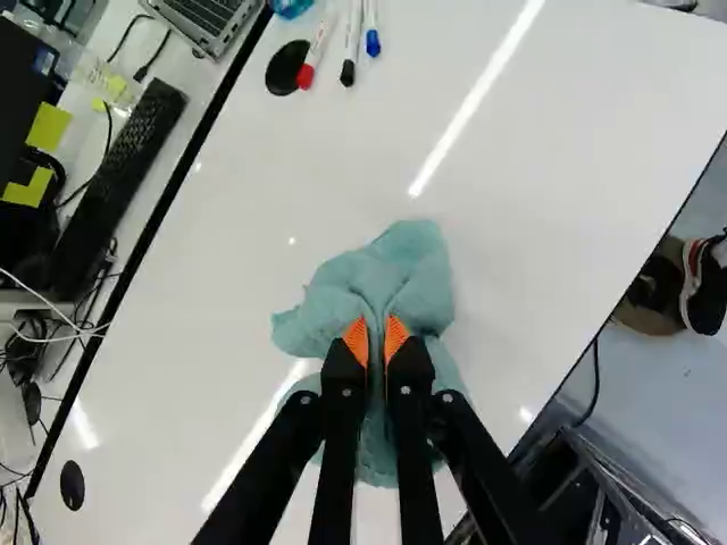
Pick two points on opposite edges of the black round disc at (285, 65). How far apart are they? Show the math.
Actual size ≈ 8.9 cm
Edges: (276, 95), (293, 40)
Apparent size = √((293 − 276)² + (95 − 40)²) = 58 px
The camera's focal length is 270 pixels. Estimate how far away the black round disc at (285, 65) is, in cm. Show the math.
Distance from the camera = focal length × actual size ÷ apparent size = 270 × 8.9 ÷ 58 = 41.4 cm
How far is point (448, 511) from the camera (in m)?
0.258
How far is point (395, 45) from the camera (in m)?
0.339
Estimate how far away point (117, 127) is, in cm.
53.0
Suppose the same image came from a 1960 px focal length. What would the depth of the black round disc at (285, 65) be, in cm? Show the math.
Distance from the camera = focal length × actual size ÷ apparent size = 1960 × 8.9 ÷ 58 = 300.8 cm
